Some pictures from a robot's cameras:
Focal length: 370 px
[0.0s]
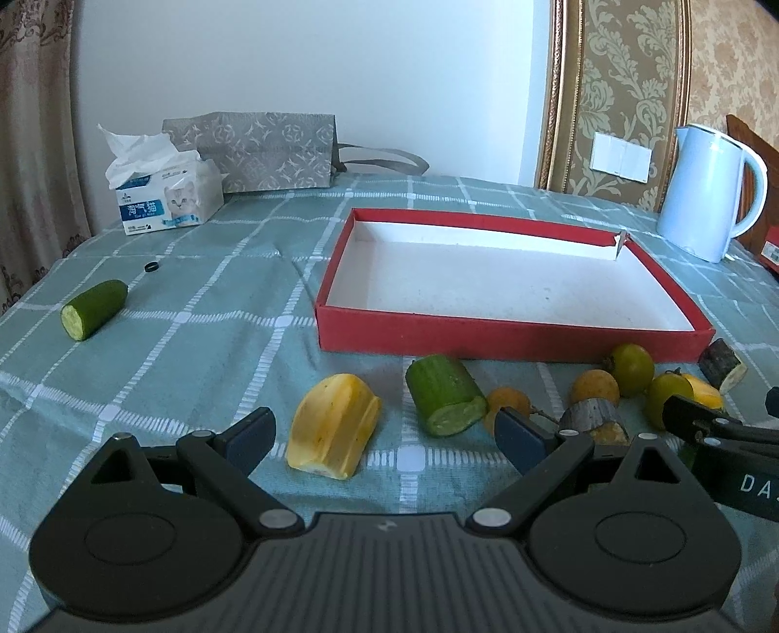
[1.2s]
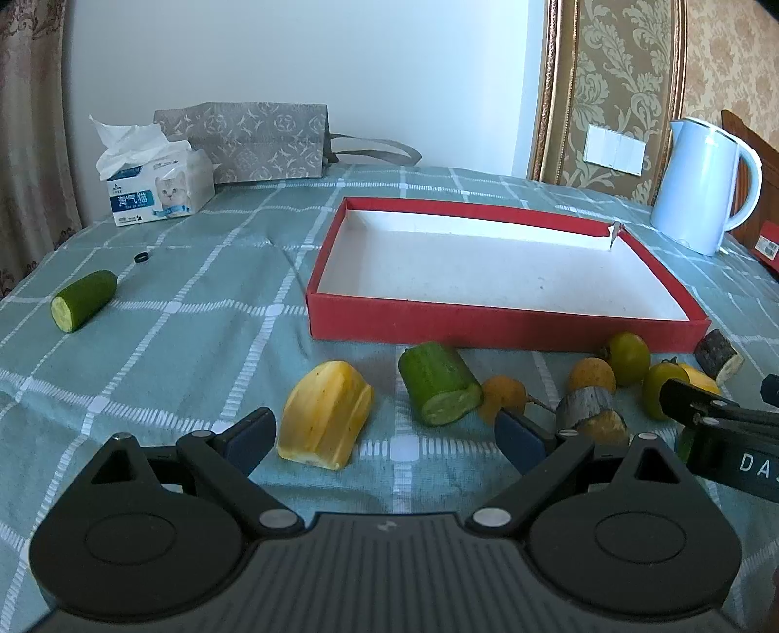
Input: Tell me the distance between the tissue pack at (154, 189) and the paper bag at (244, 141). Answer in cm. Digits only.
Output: 16.5
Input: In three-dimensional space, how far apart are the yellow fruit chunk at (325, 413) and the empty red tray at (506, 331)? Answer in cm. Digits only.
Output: 12.1
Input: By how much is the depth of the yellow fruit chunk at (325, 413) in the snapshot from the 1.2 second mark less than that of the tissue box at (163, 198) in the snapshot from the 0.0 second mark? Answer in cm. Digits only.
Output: 23.0
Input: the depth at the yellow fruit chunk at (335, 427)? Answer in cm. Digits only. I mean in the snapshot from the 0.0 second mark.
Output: 15.1
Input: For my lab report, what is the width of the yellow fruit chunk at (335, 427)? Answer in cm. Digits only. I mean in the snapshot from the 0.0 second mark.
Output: 3.7
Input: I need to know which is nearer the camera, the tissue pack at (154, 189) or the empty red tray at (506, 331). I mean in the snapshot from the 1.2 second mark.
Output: empty red tray
